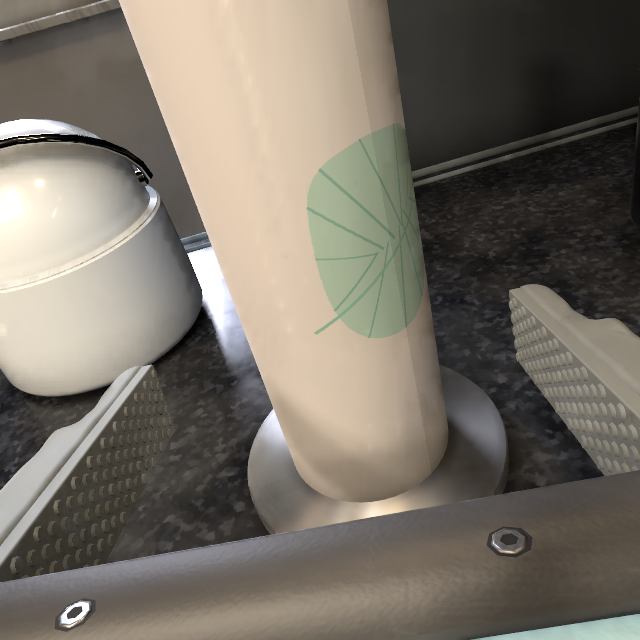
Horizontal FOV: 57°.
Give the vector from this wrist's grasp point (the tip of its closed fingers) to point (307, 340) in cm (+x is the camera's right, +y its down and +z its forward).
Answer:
(-0.9, -0.6, 1.7)

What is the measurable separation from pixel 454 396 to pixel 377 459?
72 mm

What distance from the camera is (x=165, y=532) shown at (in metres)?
0.282

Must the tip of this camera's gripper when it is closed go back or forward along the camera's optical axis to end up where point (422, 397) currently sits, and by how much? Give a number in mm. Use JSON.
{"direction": "forward", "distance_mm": 48}

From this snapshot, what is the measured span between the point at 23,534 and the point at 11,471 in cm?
26.6

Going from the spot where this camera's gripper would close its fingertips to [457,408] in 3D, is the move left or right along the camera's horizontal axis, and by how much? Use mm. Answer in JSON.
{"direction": "right", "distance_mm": 62}

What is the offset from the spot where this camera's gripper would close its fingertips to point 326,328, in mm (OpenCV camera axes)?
(-2, -10, 13)

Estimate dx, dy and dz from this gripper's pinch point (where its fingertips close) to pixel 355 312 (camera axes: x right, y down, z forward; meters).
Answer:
(0.007, -0.016, 0.011)

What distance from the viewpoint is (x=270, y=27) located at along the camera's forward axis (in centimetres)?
14.5

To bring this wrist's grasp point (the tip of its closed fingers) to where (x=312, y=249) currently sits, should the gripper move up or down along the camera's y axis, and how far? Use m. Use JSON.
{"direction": "up", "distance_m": 0.035}

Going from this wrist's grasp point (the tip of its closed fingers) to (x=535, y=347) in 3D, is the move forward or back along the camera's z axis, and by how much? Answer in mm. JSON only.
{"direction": "back", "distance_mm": 29}

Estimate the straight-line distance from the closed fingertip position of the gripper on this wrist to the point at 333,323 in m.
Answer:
0.017

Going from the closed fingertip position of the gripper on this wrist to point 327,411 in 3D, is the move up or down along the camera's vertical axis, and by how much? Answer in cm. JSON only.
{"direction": "down", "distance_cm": 2.1}

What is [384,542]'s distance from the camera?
0.226 feet

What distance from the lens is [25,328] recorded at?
1.147 feet

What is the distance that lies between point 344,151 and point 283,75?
2.7 cm

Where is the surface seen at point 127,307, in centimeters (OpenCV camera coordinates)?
(-11.8, -0.8, 36.4)

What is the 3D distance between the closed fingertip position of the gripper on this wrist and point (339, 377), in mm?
27

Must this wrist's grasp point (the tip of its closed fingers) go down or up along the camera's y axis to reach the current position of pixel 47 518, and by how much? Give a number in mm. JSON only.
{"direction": "down", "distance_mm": 26}

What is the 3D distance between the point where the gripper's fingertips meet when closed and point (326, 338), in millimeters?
17
